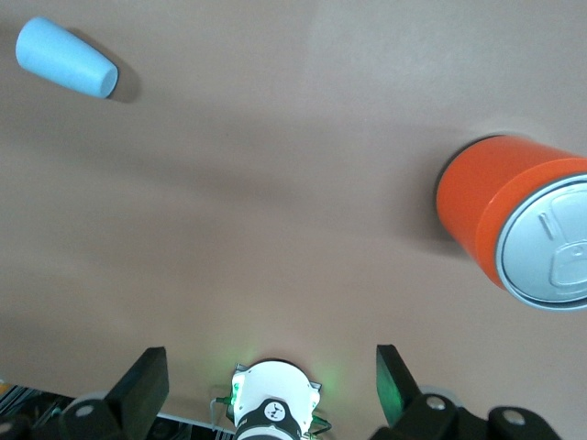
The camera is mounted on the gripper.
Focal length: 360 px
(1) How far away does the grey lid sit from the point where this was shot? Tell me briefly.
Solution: The camera depth at the grey lid is 38.4 centimetres.
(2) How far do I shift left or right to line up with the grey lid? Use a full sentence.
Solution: Compared with the fingertips, the grey lid sits off to the side by 28.1 centimetres right.
